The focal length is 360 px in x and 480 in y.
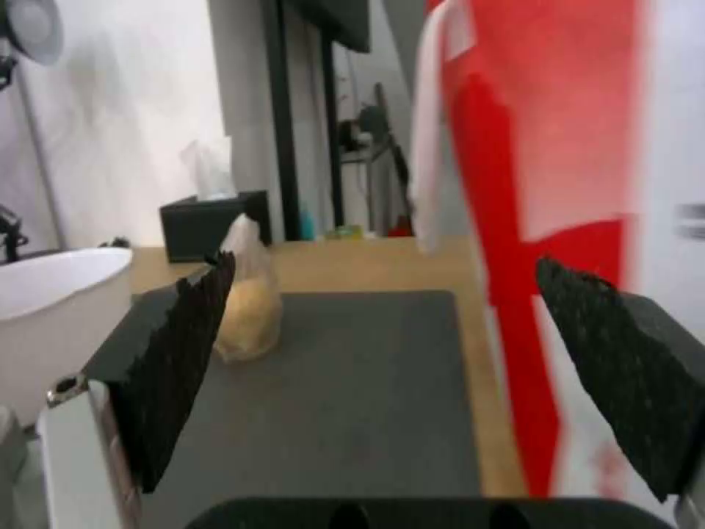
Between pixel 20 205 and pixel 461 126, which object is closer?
pixel 461 126

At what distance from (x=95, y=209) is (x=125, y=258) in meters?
0.653

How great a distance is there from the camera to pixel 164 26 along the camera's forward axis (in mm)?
815

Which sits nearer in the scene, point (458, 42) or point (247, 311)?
point (458, 42)

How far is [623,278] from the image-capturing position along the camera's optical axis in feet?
0.467

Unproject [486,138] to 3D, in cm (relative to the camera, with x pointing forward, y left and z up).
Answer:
(18.6, -6.9, 5.0)

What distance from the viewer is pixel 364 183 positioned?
2094 mm

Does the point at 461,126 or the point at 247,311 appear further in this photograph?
the point at 247,311

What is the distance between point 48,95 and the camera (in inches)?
36.33

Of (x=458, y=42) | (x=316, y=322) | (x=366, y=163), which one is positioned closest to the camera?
(x=458, y=42)

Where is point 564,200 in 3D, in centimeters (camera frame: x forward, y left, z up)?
(15.6, -9.2, 2.2)

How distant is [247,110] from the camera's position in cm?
93.5

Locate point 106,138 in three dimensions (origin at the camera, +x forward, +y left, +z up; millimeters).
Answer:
(914, 638, 248)

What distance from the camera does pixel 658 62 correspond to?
0.416ft

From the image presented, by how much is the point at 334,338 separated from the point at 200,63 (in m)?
0.638

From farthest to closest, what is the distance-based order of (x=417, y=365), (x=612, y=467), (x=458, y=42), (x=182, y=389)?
(x=417, y=365) > (x=458, y=42) > (x=612, y=467) > (x=182, y=389)

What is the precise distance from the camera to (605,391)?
92 millimetres

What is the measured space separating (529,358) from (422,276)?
418 mm

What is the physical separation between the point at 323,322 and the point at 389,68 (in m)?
2.696

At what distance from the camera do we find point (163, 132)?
87.6 centimetres

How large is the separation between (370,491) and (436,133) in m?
0.202

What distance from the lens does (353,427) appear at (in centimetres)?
33.1

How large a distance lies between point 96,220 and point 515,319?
1122 mm
